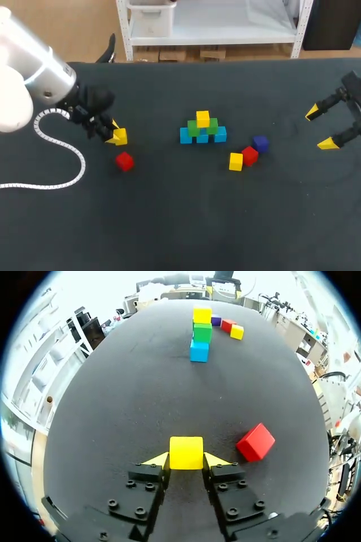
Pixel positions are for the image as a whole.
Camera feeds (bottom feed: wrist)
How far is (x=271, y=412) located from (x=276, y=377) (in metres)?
0.096

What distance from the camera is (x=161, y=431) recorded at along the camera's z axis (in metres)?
0.144

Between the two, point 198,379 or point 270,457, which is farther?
point 198,379

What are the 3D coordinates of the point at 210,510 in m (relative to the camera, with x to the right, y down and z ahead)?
(0.027, 0.115, 0.097)

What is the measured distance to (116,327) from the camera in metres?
0.335

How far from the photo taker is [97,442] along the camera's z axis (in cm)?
13.5

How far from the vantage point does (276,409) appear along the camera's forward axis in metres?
0.153

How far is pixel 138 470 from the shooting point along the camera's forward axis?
0.242ft

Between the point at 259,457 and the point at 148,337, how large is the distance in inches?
13.13

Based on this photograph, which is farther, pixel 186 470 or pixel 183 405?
pixel 183 405

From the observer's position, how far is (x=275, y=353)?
0.754ft

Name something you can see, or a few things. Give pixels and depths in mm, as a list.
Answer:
- small rigid yellow cube (186, 451): 104 mm

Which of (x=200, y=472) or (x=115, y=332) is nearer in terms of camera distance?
(x=200, y=472)

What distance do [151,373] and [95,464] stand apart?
6.76 inches

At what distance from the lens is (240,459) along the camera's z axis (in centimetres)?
12.4

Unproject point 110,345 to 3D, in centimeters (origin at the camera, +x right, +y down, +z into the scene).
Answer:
(-22.4, -19.0, 26.1)

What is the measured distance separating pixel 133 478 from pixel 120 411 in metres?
0.117

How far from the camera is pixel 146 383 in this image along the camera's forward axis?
0.594ft
